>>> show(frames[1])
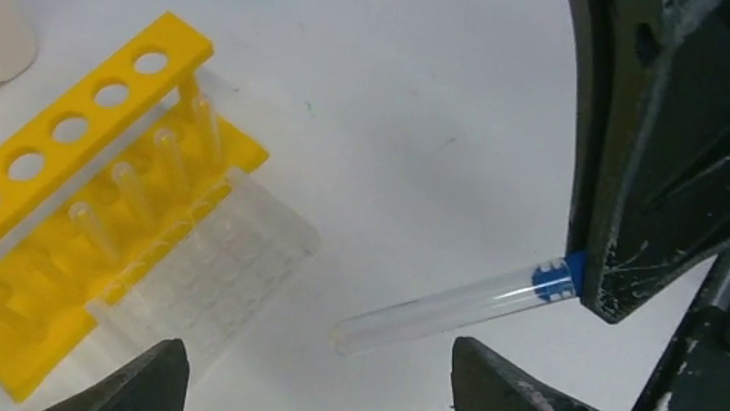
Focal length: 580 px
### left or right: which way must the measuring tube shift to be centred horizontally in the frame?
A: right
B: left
B

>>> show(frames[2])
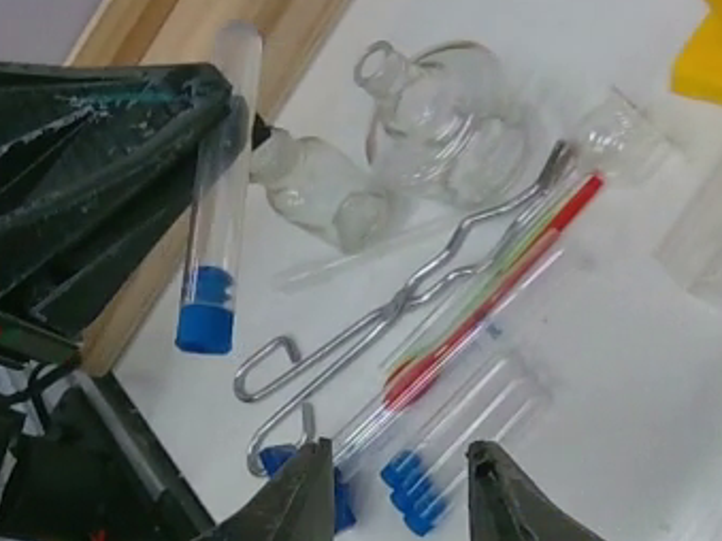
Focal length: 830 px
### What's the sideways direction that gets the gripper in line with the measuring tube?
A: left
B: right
A

